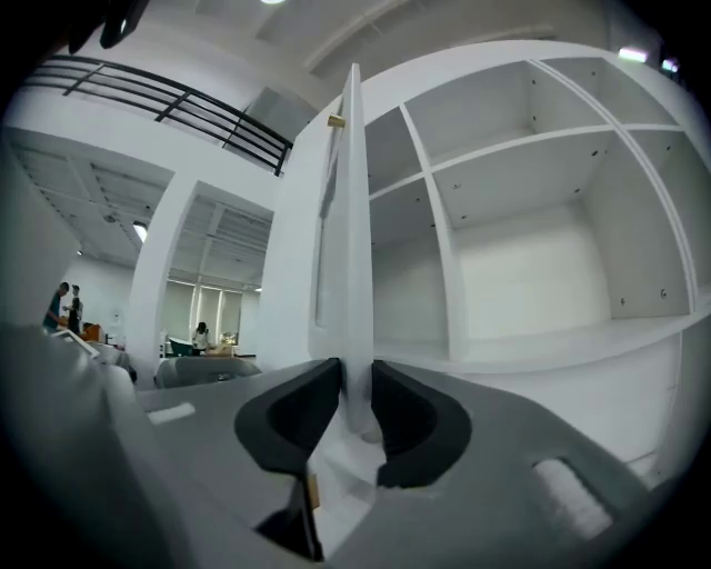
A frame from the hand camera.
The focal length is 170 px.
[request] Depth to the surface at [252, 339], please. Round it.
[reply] Estimated at 531 cm.
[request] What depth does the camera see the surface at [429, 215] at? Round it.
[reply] Depth: 36 cm.
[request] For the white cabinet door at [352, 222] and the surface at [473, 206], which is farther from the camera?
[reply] The surface at [473, 206], by depth.
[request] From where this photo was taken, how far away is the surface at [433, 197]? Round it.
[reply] 23 cm.
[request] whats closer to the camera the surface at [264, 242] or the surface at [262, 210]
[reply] the surface at [262, 210]
